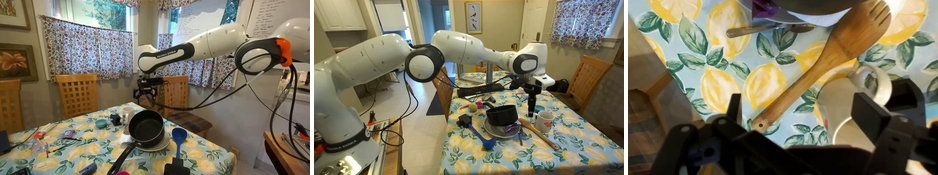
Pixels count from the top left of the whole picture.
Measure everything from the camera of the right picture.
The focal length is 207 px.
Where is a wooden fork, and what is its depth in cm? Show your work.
Pixel: (816, 68)
Edges: (752, 122), (887, 5)
Apparent size = sqrt((887 - 752)^2 + (122 - 5)^2) = 179 px
Actual size ≈ 26.7 cm
Distance from the camera = focal length * actual size / apparent size = 207 * 26.7 / 179 = 30.9 cm
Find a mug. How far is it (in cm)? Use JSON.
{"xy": [835, 100], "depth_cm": 27.8}
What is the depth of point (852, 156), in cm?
9.0
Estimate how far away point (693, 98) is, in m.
0.360
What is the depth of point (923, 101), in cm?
28.4
